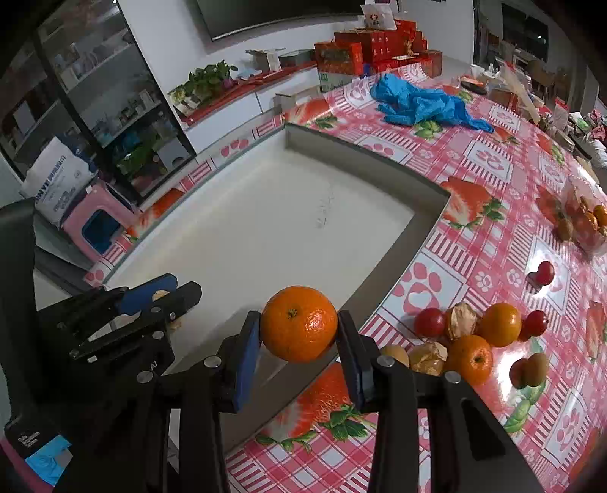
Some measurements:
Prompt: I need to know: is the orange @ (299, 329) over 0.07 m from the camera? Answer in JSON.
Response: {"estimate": true}

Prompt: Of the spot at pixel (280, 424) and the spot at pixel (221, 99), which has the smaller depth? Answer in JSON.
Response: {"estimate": "spot at pixel (280, 424)"}

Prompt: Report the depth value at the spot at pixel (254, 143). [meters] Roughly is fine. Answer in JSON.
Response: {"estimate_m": 0.24}

